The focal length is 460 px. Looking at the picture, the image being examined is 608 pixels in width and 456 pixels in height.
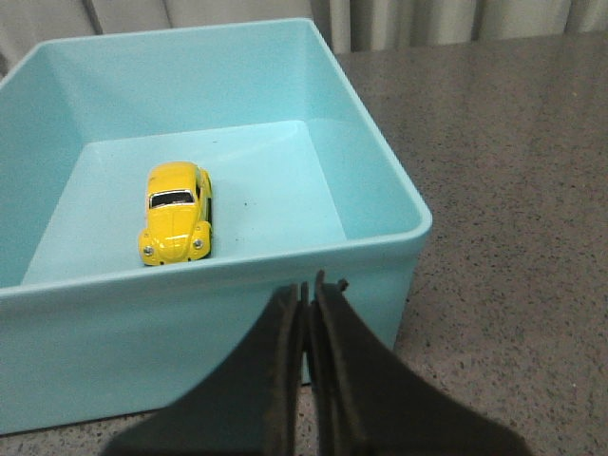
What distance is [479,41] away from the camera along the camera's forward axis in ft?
2.141

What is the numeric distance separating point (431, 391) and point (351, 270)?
118 mm

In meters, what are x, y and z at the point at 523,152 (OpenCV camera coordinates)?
(0.193, -0.048, 0.413)

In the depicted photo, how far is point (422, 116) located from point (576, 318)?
0.264m

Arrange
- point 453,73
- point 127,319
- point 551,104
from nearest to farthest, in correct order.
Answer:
point 127,319 < point 551,104 < point 453,73

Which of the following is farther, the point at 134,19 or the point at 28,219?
the point at 134,19

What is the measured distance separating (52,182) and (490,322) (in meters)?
0.335

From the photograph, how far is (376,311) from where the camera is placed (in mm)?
212

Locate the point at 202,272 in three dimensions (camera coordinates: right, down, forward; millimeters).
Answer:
(-38, 24, 172)

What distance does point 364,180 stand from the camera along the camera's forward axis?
0.270 meters

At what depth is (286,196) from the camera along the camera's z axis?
0.373 metres

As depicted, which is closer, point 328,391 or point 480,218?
point 328,391

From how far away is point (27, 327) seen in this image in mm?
176

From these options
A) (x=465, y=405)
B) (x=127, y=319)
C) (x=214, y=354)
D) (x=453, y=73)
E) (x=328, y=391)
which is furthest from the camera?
(x=453, y=73)

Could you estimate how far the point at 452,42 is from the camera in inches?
26.10

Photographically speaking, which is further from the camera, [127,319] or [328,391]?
[127,319]

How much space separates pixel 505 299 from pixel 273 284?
167 mm

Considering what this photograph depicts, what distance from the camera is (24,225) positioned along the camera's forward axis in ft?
1.037

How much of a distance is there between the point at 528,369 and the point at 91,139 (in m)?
0.414

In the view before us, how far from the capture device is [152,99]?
443 mm

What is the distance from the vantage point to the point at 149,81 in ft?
1.421

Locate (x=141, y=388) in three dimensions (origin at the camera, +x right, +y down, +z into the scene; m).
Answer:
(-0.075, 0.084, 0.216)

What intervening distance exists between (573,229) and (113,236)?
328 mm
